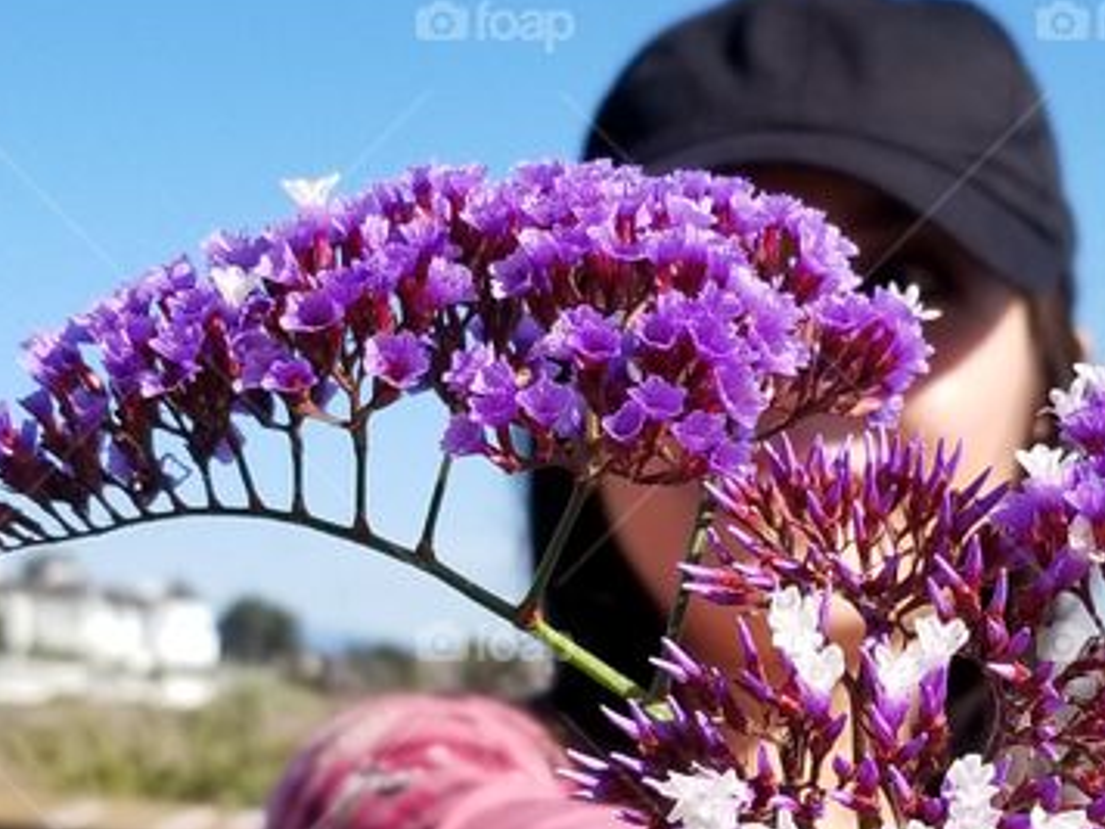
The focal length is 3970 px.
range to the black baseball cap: 1.98 m
